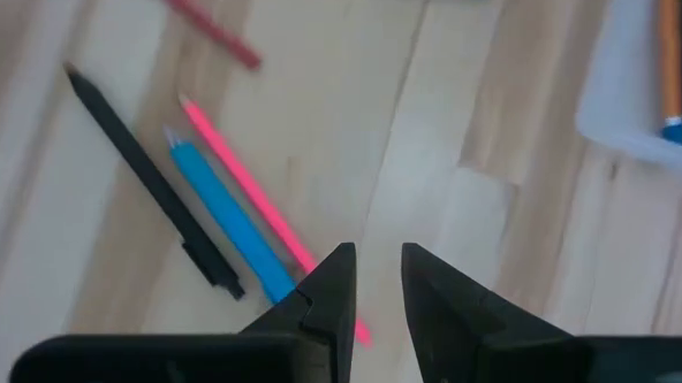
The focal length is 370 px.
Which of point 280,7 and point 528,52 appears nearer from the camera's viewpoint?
point 280,7

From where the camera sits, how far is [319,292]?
0.073 metres

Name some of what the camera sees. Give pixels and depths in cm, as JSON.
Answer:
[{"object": "blue pen", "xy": [229, 223], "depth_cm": 19.6}, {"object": "pink pencil", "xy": [262, 203], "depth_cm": 20.2}, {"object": "black pen", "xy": [146, 181], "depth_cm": 19.1}]

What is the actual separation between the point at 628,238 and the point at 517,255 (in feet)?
0.255

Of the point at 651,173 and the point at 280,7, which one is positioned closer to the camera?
the point at 280,7

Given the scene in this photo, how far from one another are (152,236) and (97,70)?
91mm

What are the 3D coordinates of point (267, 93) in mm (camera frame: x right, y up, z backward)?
(-40, 54, -205)

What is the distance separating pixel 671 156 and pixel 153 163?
292 mm

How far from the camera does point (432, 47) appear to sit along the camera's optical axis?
0.717 ft

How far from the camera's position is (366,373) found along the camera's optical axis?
0.210 m

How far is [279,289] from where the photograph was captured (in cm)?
19.7

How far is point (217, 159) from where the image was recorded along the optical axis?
20.1 centimetres

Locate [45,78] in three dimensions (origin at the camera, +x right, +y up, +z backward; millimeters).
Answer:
(-151, 58, -190)

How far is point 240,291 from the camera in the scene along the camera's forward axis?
199 mm

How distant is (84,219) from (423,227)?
0.594 ft

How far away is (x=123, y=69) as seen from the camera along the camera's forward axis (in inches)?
7.68

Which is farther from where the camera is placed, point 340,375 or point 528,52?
point 528,52

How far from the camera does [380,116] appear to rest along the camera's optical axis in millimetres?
214
